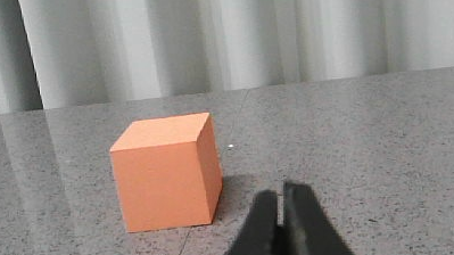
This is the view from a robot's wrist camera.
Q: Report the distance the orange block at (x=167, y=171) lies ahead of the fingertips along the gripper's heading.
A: 23.7 cm
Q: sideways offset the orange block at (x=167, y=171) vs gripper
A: 7.7 cm to the left
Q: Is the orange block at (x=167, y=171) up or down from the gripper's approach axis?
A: down
